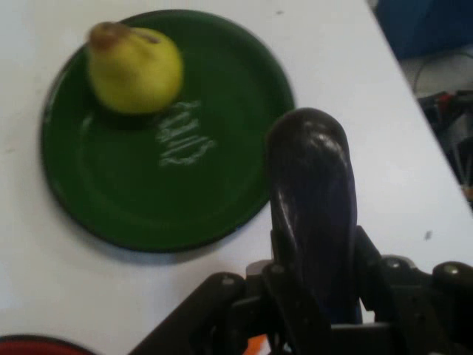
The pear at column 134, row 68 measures 0.080 meters across.
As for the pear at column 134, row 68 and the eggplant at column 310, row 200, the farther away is the pear.
